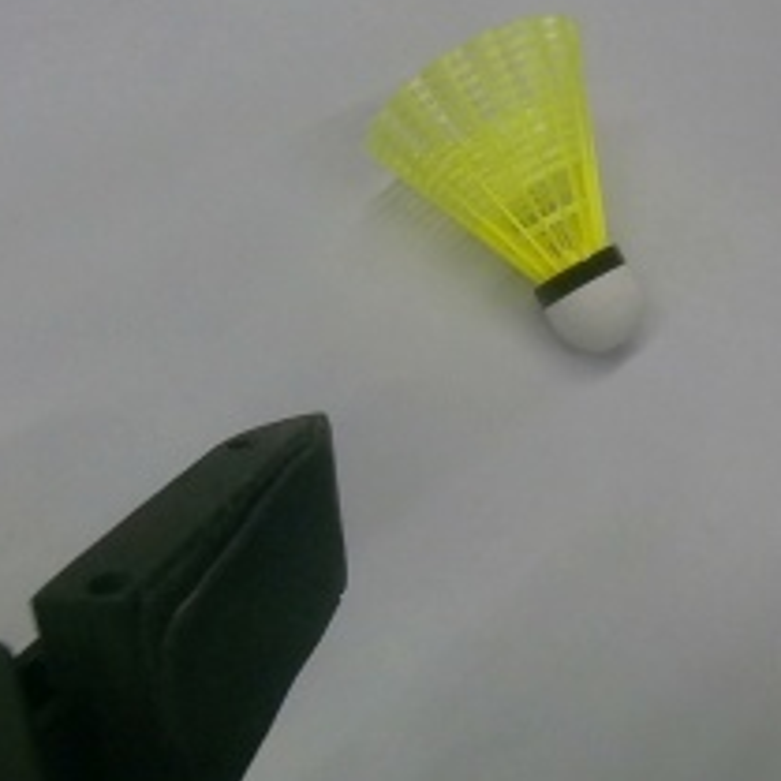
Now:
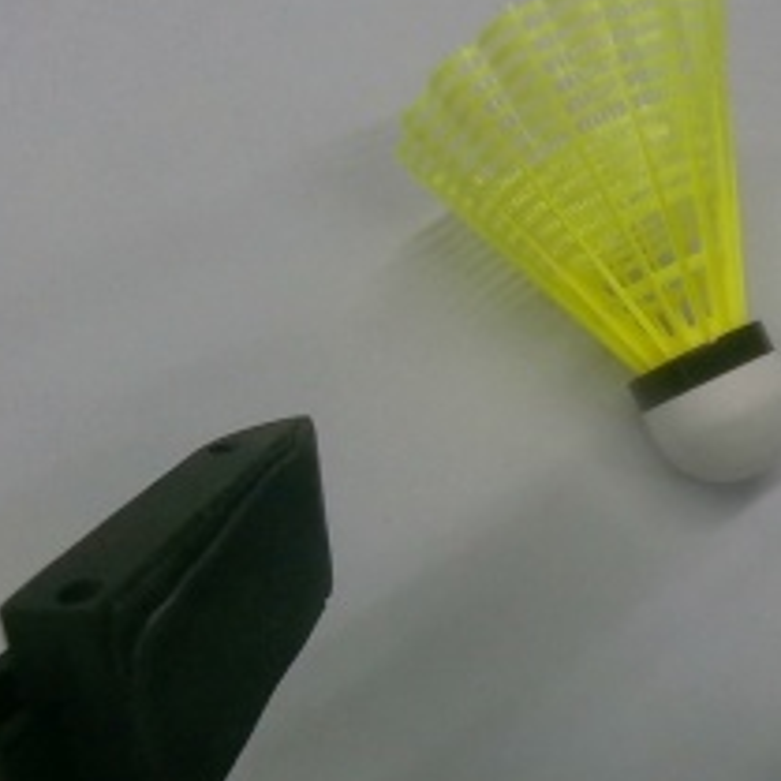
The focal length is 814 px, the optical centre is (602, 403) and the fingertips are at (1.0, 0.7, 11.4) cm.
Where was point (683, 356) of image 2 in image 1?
[566, 270]
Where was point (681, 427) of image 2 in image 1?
[569, 317]
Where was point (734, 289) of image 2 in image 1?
[597, 225]
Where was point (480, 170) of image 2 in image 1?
[426, 156]
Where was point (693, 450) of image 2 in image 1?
[577, 331]
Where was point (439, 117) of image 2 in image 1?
[396, 125]
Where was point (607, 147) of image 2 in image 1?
[508, 139]
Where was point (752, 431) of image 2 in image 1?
[616, 317]
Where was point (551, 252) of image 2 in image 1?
[476, 207]
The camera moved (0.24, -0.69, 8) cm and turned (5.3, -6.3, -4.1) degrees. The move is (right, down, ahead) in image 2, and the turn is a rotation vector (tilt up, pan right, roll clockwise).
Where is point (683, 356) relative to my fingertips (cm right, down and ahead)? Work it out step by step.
In image 1: (566, 270)
Lens distortion: small
Corrected for the turn = (566, 270) rotated by (-5.3, 6.3, 4.1) degrees = (662, 347)
Parallax in x = 662 − 683 = -21 px
Pixels from centre = 662 − 602 = 60 px
Depth = (focal length × move right − pixels from centre × move ahead) ÷ parallax = (814 × 0.24 − 60 × 8) ÷ (-21) = (195.36 − 480) ÷ (-21) = -284.64 ÷ (-21) = 13.6 cm
Right of the camera = (x − centre x) × depth ÷ focal length = (683 − 602) × 13.6 ÷ 814 = 1.4 cm
Down from the camera = (y − centre y) × depth ÷ focal length = (356 − 403) × 13.6 ÷ 814 = -0.8 cm
Offset = (right, down, depth) − fingertips = (1.4, -0.8, 13.6) − (1.0, 0.7, 11.4) = (0.4, -1.5, 2.2) cm
Would the fingertips close on that exact spot? no
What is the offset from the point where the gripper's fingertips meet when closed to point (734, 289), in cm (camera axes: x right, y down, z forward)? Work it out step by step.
In image 1: (597, 225)
Lens distortion: small
Corrected for the turn = (597, 225) rotated by (-5.3, 6.3, 4.1) degrees = (696, 305)
Parallax in x = 696 − 734 = -38 px
Pixels from centre = 696 − 602 = 94 px
Depth = (focal length × move right − pixels from centre × move ahead) ÷ parallax = (814 × 0.24 − 94 × 8) ÷ (-38) = (195.36 − 752) ÷ (-38) = -556.64 ÷ (-38) = 14.6 cm
Right of the camera = (x − centre x) × depth ÷ focal length = (734 − 602) × 14.6 ÷ 814 = 2.4 cm
Down from the camera = (y − centre y) × depth ÷ focal length = (289 − 403) × 14.6 ÷ 814 = -2.0 cm
Offset = (right, down, depth) − fingertips = (2.4, -2.0, 14.6) − (1.0, 0.7, 11.4) = (1.4, -2.7, 3.2) cm
Would the fingertips close on that exact spot? no
